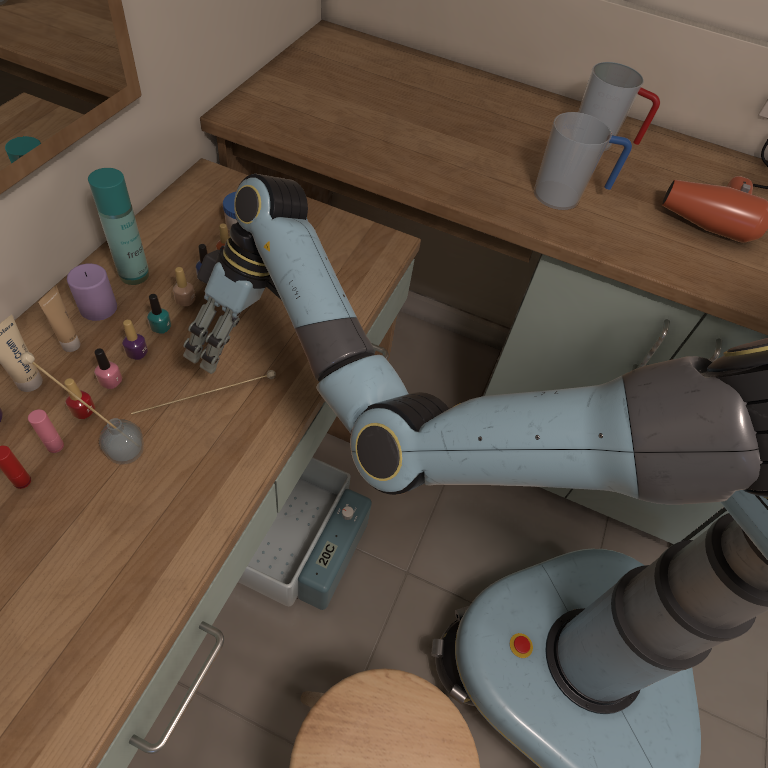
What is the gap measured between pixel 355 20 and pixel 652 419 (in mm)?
1354

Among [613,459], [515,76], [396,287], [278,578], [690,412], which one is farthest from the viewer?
[278,578]

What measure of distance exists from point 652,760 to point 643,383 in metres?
1.02

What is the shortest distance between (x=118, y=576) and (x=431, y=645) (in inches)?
37.16

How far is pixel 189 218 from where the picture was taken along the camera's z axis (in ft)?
3.68

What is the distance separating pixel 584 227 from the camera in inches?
43.28

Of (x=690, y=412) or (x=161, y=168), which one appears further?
(x=161, y=168)

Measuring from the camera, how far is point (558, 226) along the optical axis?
1.09m

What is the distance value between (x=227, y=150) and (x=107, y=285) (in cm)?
45.8

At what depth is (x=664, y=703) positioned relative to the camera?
1203 millimetres

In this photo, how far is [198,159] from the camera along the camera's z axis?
4.032ft

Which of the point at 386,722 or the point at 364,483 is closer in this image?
the point at 386,722

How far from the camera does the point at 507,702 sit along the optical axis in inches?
46.23

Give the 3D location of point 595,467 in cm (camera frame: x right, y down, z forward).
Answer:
(16.6, 6.6, 48.3)

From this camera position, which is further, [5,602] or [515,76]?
[515,76]

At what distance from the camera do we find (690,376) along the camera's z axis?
1.436 feet

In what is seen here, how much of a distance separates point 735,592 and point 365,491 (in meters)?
1.05

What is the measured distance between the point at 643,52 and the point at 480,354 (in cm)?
99.7

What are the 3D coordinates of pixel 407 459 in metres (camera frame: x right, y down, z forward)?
(0.023, 0.073, 0.594)

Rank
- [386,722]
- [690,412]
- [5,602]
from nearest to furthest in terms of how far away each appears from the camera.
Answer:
[690,412], [5,602], [386,722]

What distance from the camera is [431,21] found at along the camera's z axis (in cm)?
137.4

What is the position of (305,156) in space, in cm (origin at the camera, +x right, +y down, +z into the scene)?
(-14.6, -42.2, 114.2)

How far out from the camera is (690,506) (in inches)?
57.09
